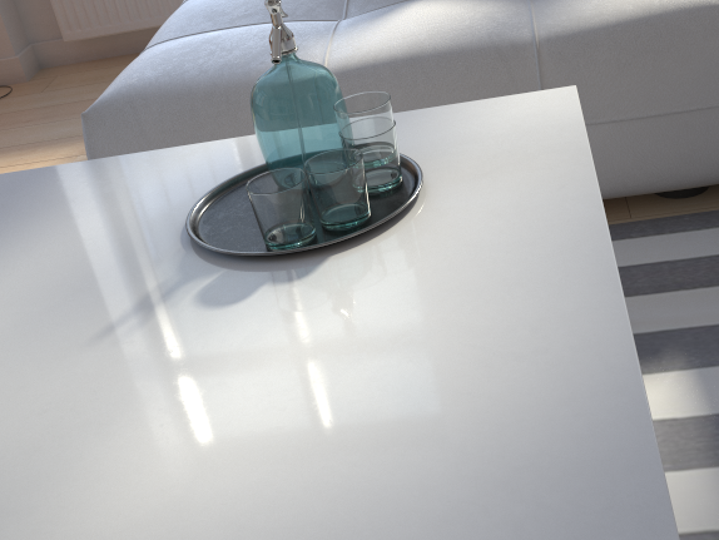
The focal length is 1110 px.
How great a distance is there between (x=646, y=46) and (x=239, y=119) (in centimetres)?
79

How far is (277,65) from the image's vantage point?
1.52 metres

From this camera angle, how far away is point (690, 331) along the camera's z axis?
1852mm

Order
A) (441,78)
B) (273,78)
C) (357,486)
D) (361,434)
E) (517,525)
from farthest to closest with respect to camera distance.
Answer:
(441,78), (273,78), (361,434), (357,486), (517,525)

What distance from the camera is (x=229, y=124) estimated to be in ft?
7.30

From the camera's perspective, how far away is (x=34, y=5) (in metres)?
4.22

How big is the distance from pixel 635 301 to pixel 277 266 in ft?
2.75

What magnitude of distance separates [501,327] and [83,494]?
0.45 metres

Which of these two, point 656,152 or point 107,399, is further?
point 656,152

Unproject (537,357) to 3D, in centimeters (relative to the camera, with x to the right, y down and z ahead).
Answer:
(18, 9, 109)

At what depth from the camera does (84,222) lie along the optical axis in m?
1.64

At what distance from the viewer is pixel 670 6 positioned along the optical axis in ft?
6.86

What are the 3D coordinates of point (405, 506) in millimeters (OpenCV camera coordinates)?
(39, 200, 926)

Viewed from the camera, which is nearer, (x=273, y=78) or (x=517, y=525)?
(x=517, y=525)

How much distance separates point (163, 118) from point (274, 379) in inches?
47.5

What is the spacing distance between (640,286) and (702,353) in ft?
0.83

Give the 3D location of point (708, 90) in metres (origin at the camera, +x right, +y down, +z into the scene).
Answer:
(0.66, -0.34, 2.10)

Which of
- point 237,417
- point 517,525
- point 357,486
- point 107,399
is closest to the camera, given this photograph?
point 517,525

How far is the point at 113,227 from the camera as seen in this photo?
1597 millimetres

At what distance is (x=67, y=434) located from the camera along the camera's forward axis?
1.13m

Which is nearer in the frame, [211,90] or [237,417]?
[237,417]

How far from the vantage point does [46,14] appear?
167 inches

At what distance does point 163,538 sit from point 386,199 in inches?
26.0
